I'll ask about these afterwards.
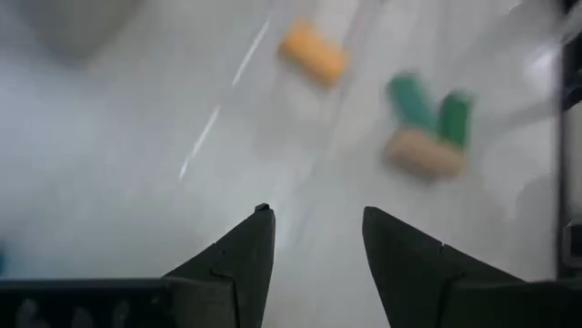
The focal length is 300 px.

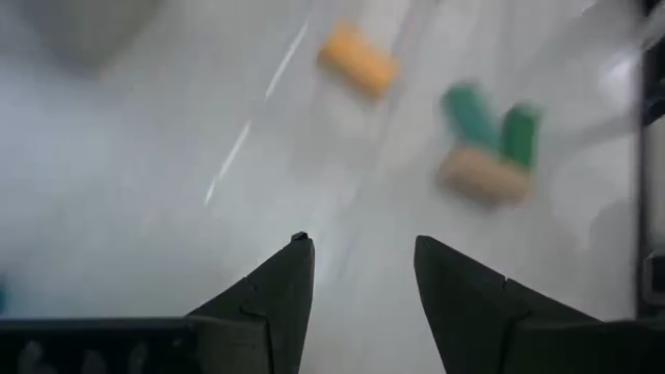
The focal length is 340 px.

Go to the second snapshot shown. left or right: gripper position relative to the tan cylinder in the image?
Left.

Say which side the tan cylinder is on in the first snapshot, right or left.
Right.

